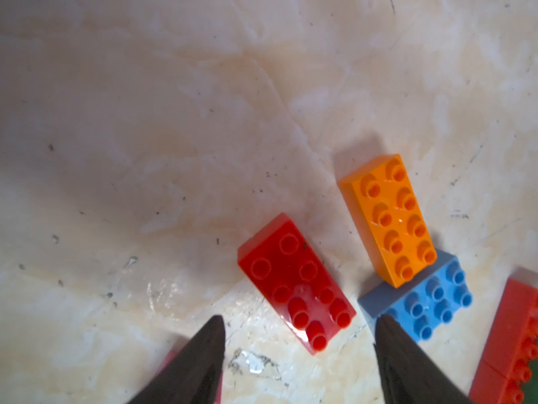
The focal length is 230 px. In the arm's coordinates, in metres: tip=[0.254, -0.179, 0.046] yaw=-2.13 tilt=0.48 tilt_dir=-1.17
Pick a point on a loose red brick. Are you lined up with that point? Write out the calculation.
Loose red brick: pixel (296, 283)
Where the gripper would land: (289, 309)
Offset right in the picture ≈ 0.004 m
Offset up in the picture ≈ 0.010 m
Picture right, in the arm's axes = (cos(yaw), sin(yaw)) = (cos(-2.13), sin(-2.13)) = (-0.531, -0.848)
Picture up, in the arm's axes = (-sin(yaw), cos(yaw)) = (0.848, -0.531)
Move = offset right × picture right + offset up × picture up = 0.004 × (-0.531, -0.848) + 0.010 × (0.848, -0.531) = (0.006, -0.009) m
Goal = tip + move = (0.254, -0.179) + (0.006, -0.009) = (0.260, -0.188) m
Length of the move = √(0.006² + (-0.009)²) = 0.011 m
Lined up (within 0.02 m)? 0.011 < 0.02, so yes
